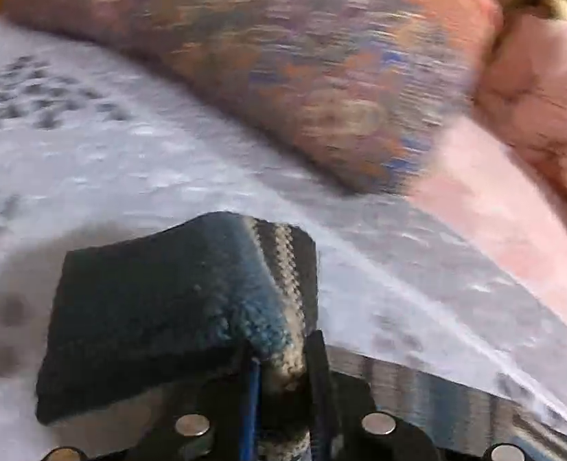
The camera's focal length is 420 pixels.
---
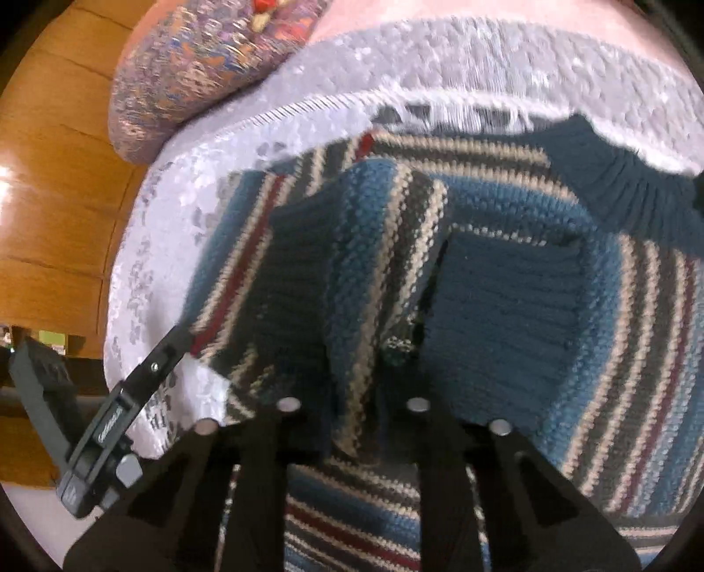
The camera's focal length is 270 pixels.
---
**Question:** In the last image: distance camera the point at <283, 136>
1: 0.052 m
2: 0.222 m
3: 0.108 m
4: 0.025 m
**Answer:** 2

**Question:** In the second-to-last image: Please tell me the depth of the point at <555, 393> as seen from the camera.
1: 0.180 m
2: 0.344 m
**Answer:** 2

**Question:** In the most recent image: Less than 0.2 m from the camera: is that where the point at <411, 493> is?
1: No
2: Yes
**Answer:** 2

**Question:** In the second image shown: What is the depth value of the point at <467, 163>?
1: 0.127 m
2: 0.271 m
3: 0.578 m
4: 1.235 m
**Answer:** 1

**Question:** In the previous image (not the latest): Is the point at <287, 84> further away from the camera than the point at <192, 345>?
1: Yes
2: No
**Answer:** 1

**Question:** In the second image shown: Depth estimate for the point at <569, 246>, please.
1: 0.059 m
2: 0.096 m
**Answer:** 2

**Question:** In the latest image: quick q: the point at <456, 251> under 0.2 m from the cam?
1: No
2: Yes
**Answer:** 2

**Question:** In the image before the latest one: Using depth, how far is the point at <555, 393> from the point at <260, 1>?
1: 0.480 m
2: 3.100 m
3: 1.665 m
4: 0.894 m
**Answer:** 1

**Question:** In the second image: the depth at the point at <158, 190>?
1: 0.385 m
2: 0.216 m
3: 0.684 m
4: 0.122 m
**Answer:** 1

